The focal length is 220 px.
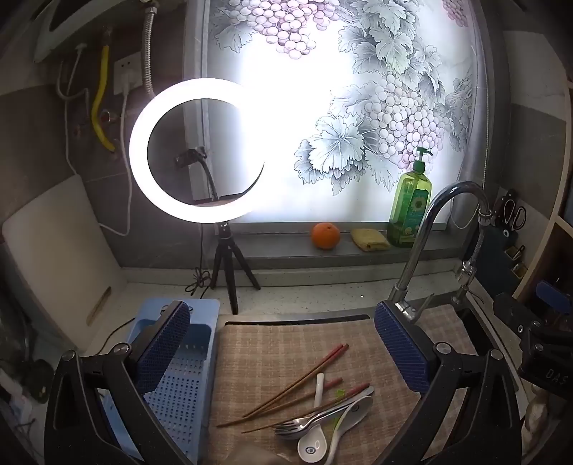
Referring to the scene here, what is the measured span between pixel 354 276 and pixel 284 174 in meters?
0.321

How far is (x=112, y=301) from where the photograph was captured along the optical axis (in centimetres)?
45.6

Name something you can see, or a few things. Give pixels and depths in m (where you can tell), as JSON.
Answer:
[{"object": "steel fork", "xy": [290, 427]}, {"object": "white board", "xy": [61, 250]}, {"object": "yellow sponge", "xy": [369, 239], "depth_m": 0.548}, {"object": "blue perforated drain basket", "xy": [179, 386], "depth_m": 0.302}, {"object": "green soap bottle", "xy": [410, 207], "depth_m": 0.488}, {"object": "checked cloth", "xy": [287, 343], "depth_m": 0.373}]

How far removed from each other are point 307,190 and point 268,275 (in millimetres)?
235

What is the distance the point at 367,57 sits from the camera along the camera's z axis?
35.4cm

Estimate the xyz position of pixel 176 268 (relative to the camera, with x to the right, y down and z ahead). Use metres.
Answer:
(-0.283, 0.080, 0.534)

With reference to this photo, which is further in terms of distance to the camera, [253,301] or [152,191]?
[253,301]

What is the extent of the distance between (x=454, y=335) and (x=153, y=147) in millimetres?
748

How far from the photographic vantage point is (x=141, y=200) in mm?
422

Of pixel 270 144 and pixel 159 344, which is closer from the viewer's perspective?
pixel 159 344

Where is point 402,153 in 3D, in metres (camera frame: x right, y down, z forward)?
(0.316, -0.223, 0.488)

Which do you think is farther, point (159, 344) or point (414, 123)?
point (414, 123)

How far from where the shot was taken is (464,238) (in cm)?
54.1

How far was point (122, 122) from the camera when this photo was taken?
29.5 centimetres

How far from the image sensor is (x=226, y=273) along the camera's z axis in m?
0.449

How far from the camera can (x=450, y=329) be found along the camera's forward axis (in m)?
0.352

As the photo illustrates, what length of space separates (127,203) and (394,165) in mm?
678

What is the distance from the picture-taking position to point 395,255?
1.798 feet
